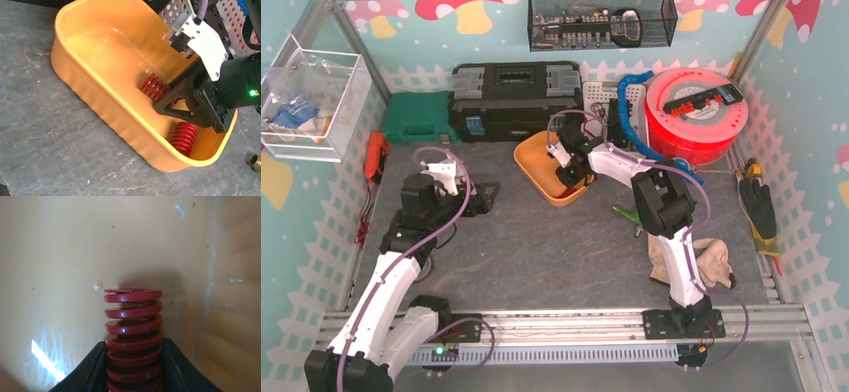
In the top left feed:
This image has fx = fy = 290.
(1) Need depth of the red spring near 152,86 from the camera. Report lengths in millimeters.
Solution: 402
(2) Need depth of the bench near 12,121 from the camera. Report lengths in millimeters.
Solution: 304
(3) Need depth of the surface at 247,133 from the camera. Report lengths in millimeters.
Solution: 478
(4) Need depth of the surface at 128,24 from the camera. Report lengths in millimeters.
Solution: 437
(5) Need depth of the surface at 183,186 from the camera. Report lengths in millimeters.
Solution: 360
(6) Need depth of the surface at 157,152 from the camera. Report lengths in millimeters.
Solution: 318
